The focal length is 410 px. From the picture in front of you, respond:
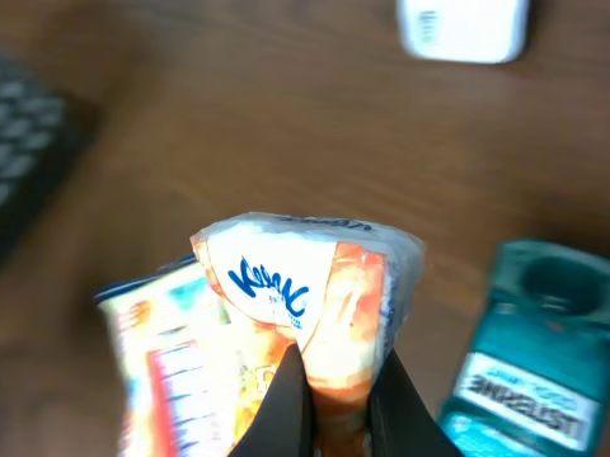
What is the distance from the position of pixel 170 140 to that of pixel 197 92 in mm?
63

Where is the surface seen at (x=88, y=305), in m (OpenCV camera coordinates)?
(-0.200, 0.071, 0.392)

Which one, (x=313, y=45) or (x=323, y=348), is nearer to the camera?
(x=323, y=348)

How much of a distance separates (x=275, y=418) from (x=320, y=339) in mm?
17

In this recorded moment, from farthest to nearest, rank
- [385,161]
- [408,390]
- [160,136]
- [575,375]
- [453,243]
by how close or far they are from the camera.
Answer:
[160,136], [385,161], [453,243], [575,375], [408,390]

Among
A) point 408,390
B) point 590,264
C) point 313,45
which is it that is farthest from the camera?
point 313,45

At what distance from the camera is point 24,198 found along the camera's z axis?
461 mm

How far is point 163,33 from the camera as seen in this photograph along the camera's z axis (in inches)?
21.07

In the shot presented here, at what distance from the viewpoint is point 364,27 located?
0.390 m

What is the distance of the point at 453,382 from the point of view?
239 mm

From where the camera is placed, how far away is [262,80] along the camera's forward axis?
0.419m

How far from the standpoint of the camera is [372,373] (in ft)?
0.246

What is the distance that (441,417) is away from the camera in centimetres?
20.8

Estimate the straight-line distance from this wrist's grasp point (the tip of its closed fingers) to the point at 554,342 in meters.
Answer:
0.154

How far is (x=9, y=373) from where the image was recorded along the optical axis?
1.307ft

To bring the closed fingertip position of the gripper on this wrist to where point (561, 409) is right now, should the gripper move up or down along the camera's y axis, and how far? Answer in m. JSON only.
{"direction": "down", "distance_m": 0.049}

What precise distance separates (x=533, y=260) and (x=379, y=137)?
16.0 cm

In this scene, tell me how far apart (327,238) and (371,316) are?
0.018 m

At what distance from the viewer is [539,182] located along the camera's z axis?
0.864ft

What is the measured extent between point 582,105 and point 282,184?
230mm

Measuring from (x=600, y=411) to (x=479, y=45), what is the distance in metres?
0.251

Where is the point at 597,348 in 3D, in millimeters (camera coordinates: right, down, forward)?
(139, 57, 187)

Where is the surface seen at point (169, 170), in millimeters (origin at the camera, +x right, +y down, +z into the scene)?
(-135, -58, 422)

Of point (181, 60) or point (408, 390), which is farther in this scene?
point (181, 60)

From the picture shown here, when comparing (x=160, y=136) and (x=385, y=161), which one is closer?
(x=385, y=161)

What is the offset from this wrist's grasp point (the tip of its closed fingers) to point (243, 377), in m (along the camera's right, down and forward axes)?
(-0.042, 0.055, 0.156)

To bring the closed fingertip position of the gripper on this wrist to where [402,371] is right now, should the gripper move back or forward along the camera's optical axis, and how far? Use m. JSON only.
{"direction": "back", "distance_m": 0.018}
